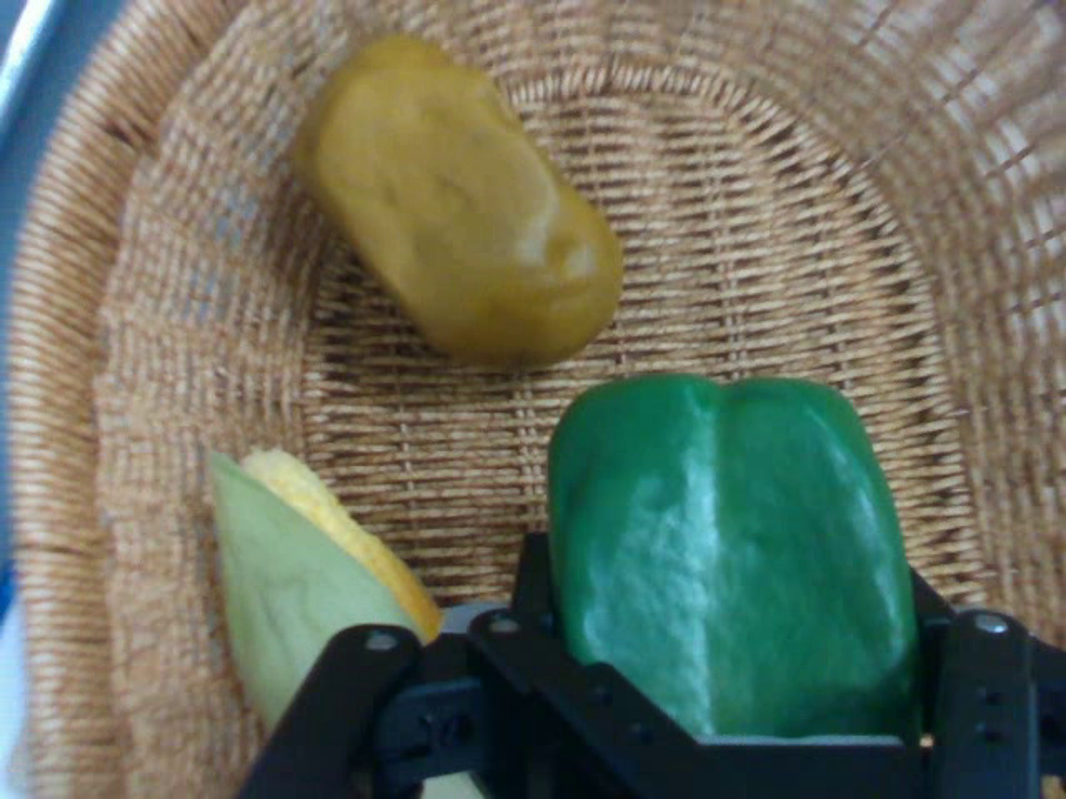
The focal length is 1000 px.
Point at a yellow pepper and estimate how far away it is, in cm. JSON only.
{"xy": [502, 262], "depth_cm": 23.5}
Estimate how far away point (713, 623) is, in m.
0.139
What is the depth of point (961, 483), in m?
0.264
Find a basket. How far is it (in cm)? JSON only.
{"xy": [826, 178], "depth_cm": 28.0}
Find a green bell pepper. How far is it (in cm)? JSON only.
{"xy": [730, 565], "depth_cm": 14.2}
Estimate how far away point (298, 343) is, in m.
0.281
